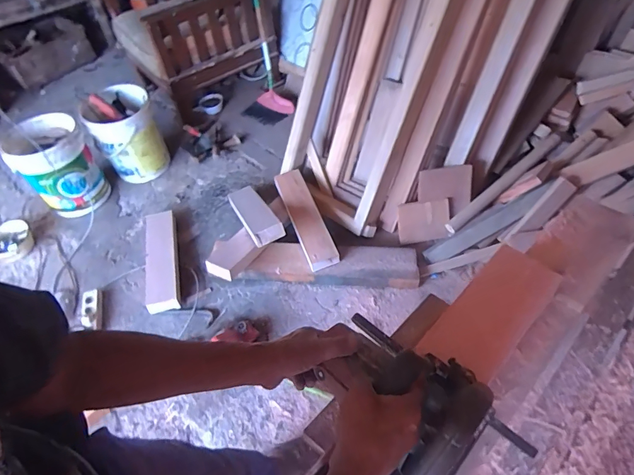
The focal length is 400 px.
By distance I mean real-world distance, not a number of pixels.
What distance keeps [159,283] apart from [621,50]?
7.001ft

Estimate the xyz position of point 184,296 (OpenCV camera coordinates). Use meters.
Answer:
(-0.519, 0.231, 1.583)

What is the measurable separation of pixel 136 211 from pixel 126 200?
8.5 cm

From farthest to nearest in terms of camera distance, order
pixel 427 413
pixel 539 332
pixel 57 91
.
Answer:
pixel 57 91, pixel 539 332, pixel 427 413

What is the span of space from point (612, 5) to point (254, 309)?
6.407 feet

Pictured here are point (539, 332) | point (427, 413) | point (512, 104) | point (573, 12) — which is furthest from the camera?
point (573, 12)

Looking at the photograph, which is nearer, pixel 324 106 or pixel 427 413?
pixel 427 413

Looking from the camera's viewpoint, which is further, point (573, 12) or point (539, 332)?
point (573, 12)

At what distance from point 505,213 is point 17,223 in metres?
2.07

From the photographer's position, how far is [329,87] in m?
1.78

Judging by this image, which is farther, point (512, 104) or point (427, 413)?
point (512, 104)

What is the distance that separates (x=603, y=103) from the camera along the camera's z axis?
1.65 m

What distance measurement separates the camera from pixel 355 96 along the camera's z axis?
1709mm

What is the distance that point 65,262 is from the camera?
171.0 centimetres

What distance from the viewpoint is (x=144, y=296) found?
1.59m

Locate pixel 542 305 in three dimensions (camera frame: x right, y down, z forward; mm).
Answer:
(418, 126, 745)

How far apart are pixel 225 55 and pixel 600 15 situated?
173.4 cm

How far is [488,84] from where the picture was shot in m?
1.53

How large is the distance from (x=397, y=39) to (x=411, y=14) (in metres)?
0.10

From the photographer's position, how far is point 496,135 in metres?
1.61

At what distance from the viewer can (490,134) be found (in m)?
1.60

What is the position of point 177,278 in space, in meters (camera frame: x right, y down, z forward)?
(-0.570, 0.166, 1.645)

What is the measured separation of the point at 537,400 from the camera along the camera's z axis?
2.458 feet
